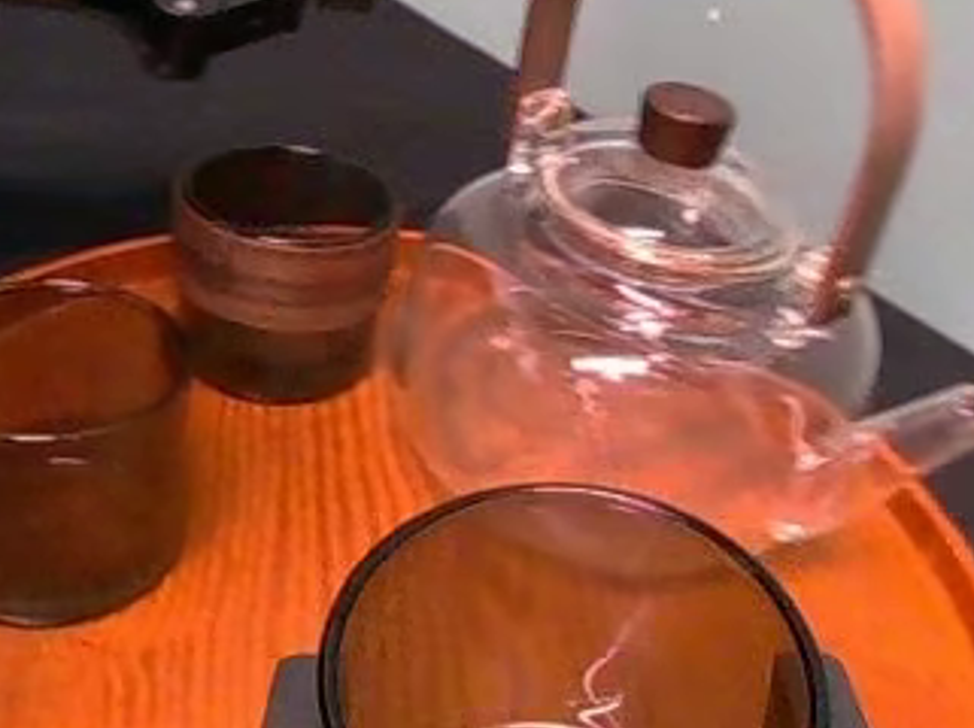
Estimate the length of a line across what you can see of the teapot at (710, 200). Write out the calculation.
True size ≈ 14.3 cm
Endpoints: (410, 265), (908, 158)
Size in pixels = √((908 - 410)² + (265 - 158)²) = 509 px
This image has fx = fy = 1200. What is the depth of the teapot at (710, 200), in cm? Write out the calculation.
Depth = focal length × true size / size in pixels = 1200 × 14.3 / 509 = 33.7 cm
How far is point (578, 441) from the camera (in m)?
0.320
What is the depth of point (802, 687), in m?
0.169
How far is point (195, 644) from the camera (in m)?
0.295
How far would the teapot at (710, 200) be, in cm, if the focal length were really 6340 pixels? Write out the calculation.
Depth = focal length × true size / size in pixels = 6340 × 14.3 / 509 = 178.1 cm
